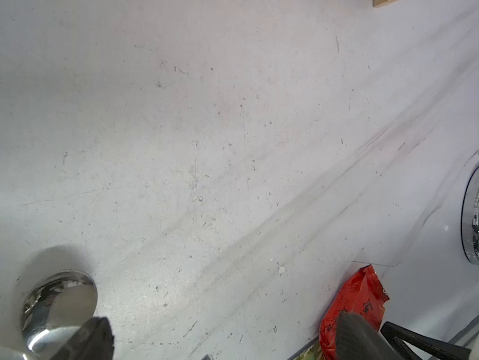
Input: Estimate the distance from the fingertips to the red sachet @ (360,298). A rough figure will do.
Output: roughly 25 centimeters
